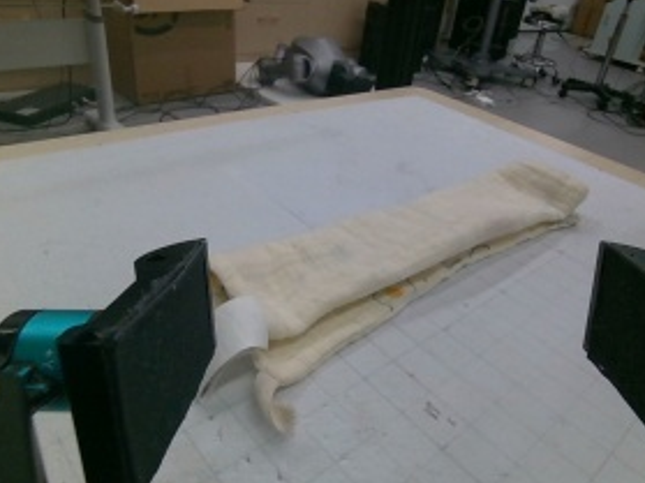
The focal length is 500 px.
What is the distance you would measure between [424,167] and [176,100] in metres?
2.235

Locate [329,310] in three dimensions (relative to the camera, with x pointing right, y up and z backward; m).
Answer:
(0.004, -0.035, -0.257)

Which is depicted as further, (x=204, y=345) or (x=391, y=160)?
(x=391, y=160)

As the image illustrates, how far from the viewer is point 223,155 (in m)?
0.429

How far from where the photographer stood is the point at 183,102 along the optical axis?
2445 millimetres

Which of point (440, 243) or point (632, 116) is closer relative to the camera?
point (440, 243)

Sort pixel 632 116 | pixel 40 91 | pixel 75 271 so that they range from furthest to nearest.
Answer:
pixel 632 116
pixel 40 91
pixel 75 271

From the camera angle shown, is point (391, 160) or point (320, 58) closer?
point (391, 160)

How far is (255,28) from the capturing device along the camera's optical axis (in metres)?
2.926

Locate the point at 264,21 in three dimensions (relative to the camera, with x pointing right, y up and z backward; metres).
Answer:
(-0.332, 1.279, -2.949)

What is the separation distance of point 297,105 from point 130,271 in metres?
0.386

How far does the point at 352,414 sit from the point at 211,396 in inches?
2.43

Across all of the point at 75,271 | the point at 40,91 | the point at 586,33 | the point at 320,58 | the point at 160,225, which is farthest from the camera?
the point at 586,33

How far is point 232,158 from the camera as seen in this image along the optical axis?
1.406ft

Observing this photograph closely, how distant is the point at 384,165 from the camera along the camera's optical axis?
448 mm

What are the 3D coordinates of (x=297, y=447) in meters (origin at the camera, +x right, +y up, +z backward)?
(-0.010, -0.083, -0.203)

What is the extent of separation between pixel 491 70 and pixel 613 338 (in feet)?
12.024

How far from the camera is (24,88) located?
229.1 centimetres

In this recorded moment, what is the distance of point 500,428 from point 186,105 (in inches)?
95.16

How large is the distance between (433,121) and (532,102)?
2.949m

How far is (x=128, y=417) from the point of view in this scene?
0.223 ft

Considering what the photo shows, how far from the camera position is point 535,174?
398mm

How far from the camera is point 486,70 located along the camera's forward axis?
11.044 feet
